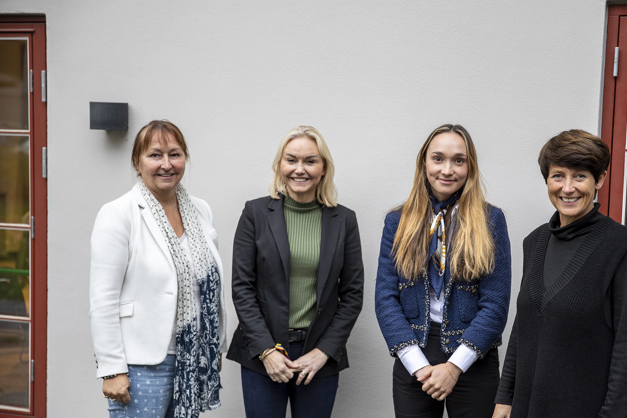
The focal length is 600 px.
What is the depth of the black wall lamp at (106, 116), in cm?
298.2
